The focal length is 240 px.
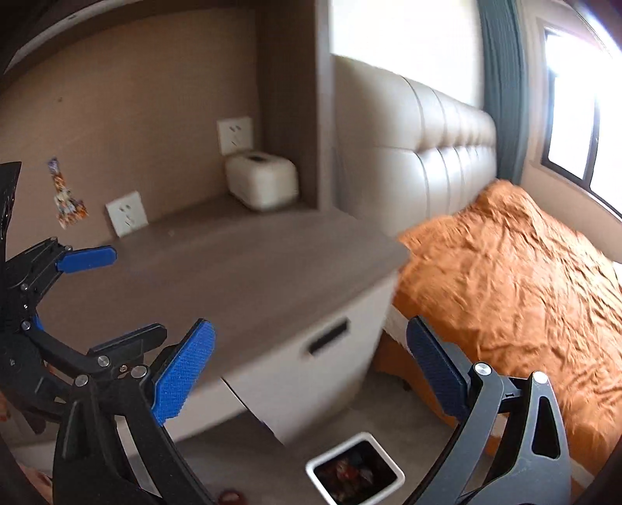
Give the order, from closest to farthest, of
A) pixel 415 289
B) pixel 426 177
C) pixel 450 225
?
pixel 415 289
pixel 426 177
pixel 450 225

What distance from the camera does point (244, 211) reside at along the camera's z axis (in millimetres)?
478

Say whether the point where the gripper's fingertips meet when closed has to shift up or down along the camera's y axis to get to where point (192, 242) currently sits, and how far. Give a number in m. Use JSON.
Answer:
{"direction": "up", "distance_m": 0.058}

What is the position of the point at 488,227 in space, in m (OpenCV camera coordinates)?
(0.887, -0.137, 0.946)

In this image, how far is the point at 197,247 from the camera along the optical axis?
0.376m

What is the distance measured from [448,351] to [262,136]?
0.595 m

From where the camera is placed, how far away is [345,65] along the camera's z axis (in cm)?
47.1

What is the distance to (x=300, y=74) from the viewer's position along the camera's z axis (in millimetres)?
347

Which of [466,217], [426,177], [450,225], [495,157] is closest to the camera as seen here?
[426,177]

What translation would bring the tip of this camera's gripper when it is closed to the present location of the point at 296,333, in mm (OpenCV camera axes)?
(-17, 50, 124)

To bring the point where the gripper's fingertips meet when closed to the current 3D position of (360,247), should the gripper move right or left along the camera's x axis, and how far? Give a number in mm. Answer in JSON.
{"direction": "right", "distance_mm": 77}

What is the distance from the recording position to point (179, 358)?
77mm

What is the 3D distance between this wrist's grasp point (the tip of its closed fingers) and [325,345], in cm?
25.2

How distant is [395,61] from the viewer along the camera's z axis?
27.20 inches

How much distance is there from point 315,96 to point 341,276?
0.304 metres

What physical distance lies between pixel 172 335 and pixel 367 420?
890 millimetres

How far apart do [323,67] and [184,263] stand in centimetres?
40.2

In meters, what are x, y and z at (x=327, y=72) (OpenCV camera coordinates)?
(0.030, -0.314, 0.324)

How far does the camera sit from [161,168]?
432 millimetres

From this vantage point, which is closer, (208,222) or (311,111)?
(311,111)

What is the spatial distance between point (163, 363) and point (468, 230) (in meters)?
1.154

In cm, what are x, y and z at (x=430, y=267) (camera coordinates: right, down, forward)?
(39.4, 4.4, 72.0)

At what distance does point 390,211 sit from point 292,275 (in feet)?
1.501

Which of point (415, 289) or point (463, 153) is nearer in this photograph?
point (415, 289)

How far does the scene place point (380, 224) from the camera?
0.681 meters

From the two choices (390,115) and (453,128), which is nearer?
(390,115)

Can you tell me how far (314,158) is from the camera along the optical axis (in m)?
0.420
